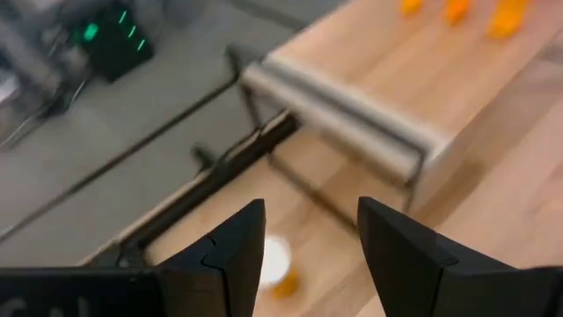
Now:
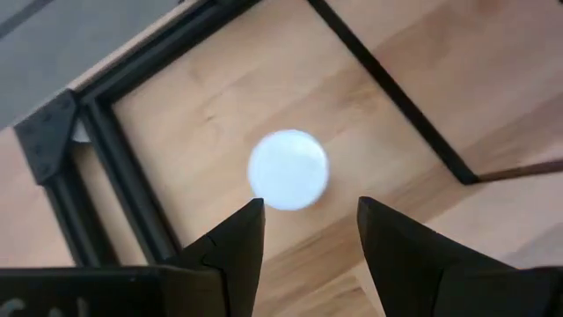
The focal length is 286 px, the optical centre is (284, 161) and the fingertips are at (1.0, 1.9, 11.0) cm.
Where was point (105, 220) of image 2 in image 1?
out of view
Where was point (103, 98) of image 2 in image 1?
[141, 243]
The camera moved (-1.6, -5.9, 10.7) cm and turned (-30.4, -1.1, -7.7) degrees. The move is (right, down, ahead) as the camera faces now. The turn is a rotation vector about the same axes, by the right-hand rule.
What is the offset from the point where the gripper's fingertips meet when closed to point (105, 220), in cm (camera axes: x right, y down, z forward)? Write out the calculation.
In image 1: out of view, so can't triangulate
Depth by eye ≈ 22.5 cm
Right of the camera ≈ -14.3 cm
Down from the camera ≈ 4.7 cm
Offset = (right, down, depth) − fingertips = (-14.3, 4.7, 22.5) − (1.0, 1.9, 11.0) = (-15.3, 2.8, 11.5) cm
Would closing now pinch that exact spot? no
